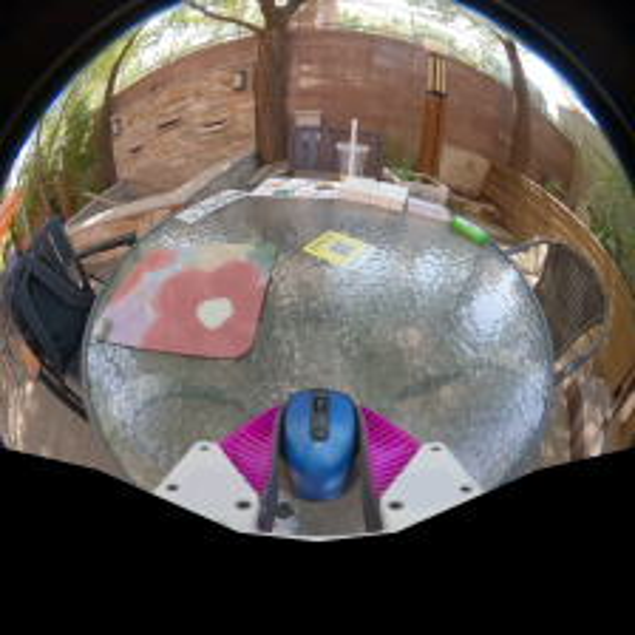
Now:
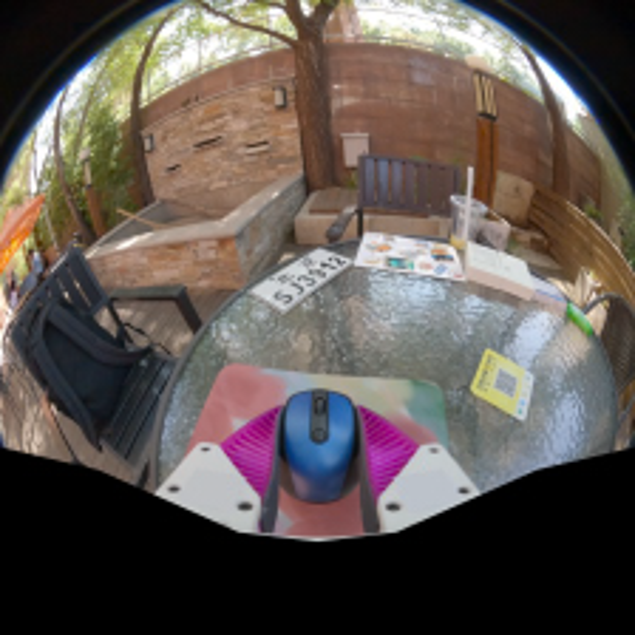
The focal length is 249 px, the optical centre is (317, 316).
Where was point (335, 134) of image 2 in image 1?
[289, 112]
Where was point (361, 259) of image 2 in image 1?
[256, 192]
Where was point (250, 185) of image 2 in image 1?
[206, 162]
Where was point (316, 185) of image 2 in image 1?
[267, 160]
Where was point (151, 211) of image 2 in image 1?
[114, 191]
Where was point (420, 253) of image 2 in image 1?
[306, 186]
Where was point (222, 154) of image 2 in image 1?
[182, 134]
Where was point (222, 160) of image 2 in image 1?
[181, 139]
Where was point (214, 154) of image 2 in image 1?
[174, 134]
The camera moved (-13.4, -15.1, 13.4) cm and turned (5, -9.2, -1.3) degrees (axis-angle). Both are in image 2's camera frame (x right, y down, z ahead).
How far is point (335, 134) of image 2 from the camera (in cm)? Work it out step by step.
In image 1: (289, 112)
Lens distortion: too large to triangulate
Estimated depth ≈ 247.2 cm
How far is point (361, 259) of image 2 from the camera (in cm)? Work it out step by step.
In image 1: (256, 192)
Lens distortion: too large to triangulate
Estimated depth ≈ 44.7 cm
